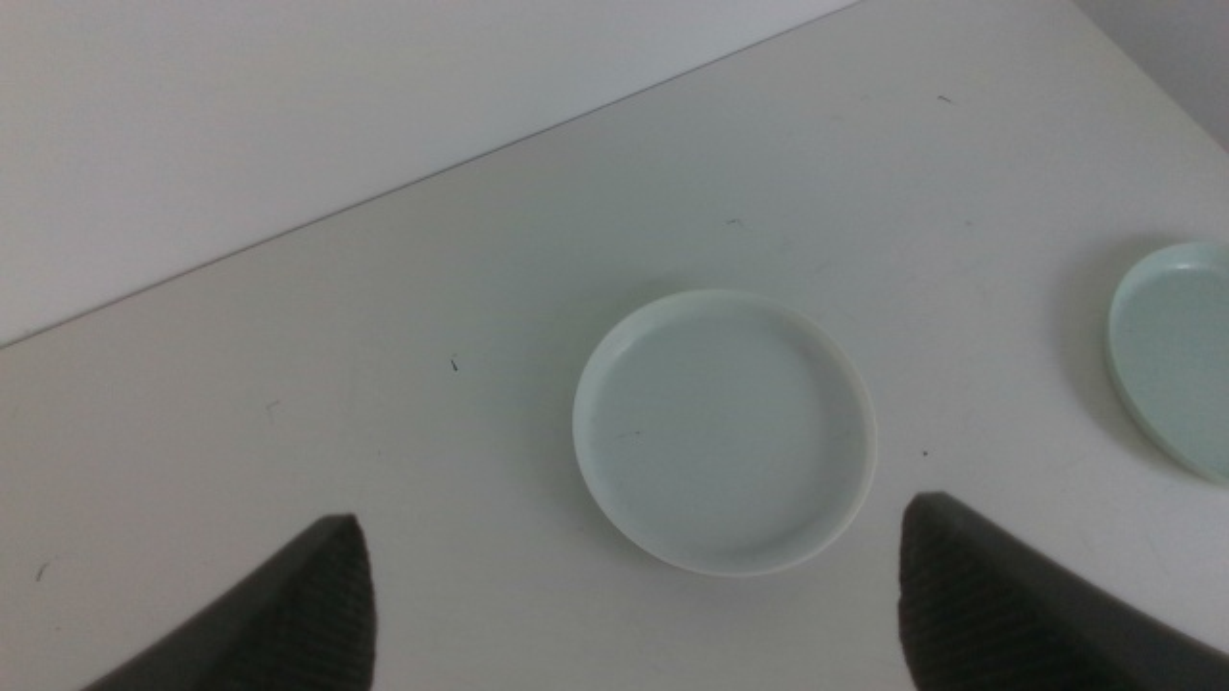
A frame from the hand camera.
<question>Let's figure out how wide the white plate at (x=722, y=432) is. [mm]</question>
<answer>about 190 mm</answer>
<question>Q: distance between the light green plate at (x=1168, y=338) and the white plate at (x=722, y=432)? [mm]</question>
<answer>about 322 mm</answer>
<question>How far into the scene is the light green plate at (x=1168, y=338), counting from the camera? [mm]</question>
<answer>about 607 mm</answer>
